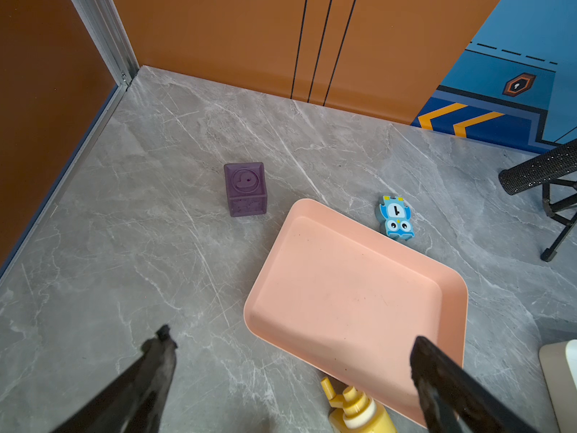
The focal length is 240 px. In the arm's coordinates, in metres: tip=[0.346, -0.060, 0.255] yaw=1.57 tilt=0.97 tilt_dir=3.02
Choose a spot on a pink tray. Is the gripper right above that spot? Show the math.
Pink tray: pixel (347, 293)
Spot straight below the gripper: (263, 350)
Error right in the image ~ 0.115 m
Error up in the image ~ 0.065 m
Image right, in the arm's axes = (cos(yaw), sin(yaw)) = (cos(1.57), sin(1.57)) = (0.001, 1.000)
Image up, in the arm's axes = (-sin(yaw), cos(yaw)) = (-1.000, 0.001)
Move = error right * image right + error up * image up = 0.115 * (0.001, 1.000) + 0.065 * (-1.000, 0.001) = (-0.065, 0.115) m
New position = tip + move = (0.346, -0.060) + (-0.065, 0.115) = (0.281, 0.055) m
Distance to move = sqrt((-0.065)**2 + 0.115**2) = 0.132 m
Lined up (within 0.02 m)? 0.132 >= 0.02, so no
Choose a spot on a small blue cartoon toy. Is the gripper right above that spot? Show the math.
Small blue cartoon toy: pixel (393, 211)
Spot straight below the gripper: (263, 350)
Error right in the image ~ 0.198 m
Error up in the image ~ 0.185 m
Image right, in the arm's axes = (cos(yaw), sin(yaw)) = (cos(1.57), sin(1.57)) = (0.001, 1.000)
Image up, in the arm's axes = (-sin(yaw), cos(yaw)) = (-1.000, 0.001)
Move = error right * image right + error up * image up = 0.198 * (0.001, 1.000) + 0.185 * (-1.000, 0.001) = (-0.185, 0.198) m
New position = tip + move = (0.346, -0.060) + (-0.185, 0.198) = (0.161, 0.138) m
Distance to move = sqrt((-0.185)**2 + 0.198**2) = 0.271 m
Lined up (within 0.02 m)? 0.271 >= 0.02, so no
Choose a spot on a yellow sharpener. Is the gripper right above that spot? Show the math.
Yellow sharpener: pixel (359, 415)
Spot straight below the gripper: (263, 350)
Error right in the image ~ 0.087 m
Error up in the image ~ -0.051 m
Image right, in the arm's axes = (cos(yaw), sin(yaw)) = (cos(1.57), sin(1.57)) = (0.001, 1.000)
Image up, in the arm's axes = (-sin(yaw), cos(yaw)) = (-1.000, 0.001)
Move = error right * image right + error up * image up = 0.087 * (0.001, 1.000) + (-0.051) * (-1.000, 0.001) = (0.051, 0.087) m
New position = tip + move = (0.346, -0.060) + (0.051, 0.087) = (0.397, 0.027) m
Distance to move = sqrt(0.051**2 + 0.087**2) = 0.101 m
Lined up (within 0.02 m)? 0.101 >= 0.02, so no
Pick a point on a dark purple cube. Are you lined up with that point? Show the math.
Dark purple cube: pixel (246, 190)
Spot straight below the gripper: (263, 350)
Error right in the image ~ -0.037 m
Error up in the image ~ 0.182 m
Image right, in the arm's axes = (cos(yaw), sin(yaw)) = (cos(1.57), sin(1.57)) = (0.001, 1.000)
Image up, in the arm's axes = (-sin(yaw), cos(yaw)) = (-1.000, 0.001)
Move = error right * image right + error up * image up = -0.037 * (0.001, 1.000) + 0.182 * (-1.000, 0.001) = (-0.182, -0.037) m
New position = tip + move = (0.346, -0.060) + (-0.182, -0.037) = (0.164, -0.097) m
Distance to move = sqrt((-0.182)**2 + (-0.037)**2) = 0.186 m
Lined up (within 0.02 m)? 0.186 >= 0.02, so no
